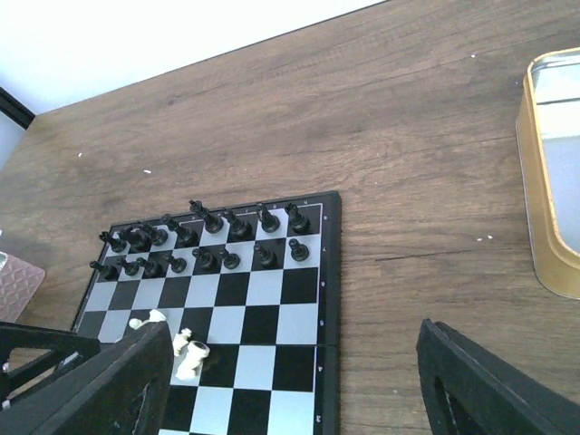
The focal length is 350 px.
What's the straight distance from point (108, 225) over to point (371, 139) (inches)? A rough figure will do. 14 inches.
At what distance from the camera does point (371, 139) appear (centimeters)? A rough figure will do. 37 centimeters.
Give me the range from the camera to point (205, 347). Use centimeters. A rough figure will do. 29 centimeters.
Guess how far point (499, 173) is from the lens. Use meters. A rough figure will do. 0.30 meters.
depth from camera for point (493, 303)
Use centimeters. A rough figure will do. 25 centimeters.
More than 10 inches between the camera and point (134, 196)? Yes.
